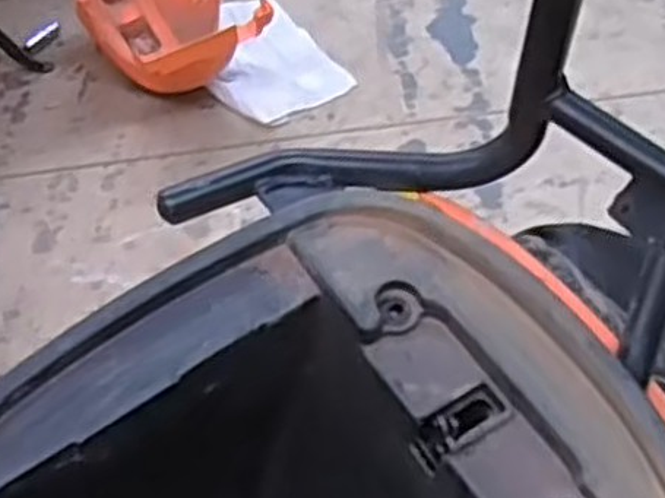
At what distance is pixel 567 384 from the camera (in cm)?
43.5

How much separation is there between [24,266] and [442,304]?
3.337 ft

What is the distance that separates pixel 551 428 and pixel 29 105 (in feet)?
4.50

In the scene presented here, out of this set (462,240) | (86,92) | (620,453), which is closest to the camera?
(620,453)

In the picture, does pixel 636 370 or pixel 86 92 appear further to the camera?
pixel 86 92

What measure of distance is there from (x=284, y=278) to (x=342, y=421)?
0.258ft

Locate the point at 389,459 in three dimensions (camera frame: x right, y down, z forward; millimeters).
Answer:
(25, 93, 468)

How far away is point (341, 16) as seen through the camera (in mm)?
1780

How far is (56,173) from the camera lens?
1490 millimetres

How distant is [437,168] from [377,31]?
129.3cm

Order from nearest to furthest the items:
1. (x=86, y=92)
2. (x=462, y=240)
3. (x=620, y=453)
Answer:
(x=620, y=453)
(x=462, y=240)
(x=86, y=92)

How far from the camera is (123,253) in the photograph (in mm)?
1388

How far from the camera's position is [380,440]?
46.8 centimetres

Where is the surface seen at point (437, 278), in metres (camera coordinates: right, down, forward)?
(0.046, 0.012, 0.461)

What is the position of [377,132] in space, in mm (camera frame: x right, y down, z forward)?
(68, -179, 1540)

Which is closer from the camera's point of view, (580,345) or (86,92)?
(580,345)

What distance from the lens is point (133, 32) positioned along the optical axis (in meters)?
1.74

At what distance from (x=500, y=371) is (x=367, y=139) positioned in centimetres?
110.6

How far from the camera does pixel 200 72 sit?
1465 millimetres

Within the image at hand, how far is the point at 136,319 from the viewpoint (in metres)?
0.46

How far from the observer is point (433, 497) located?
1.458ft

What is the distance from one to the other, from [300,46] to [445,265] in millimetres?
1295
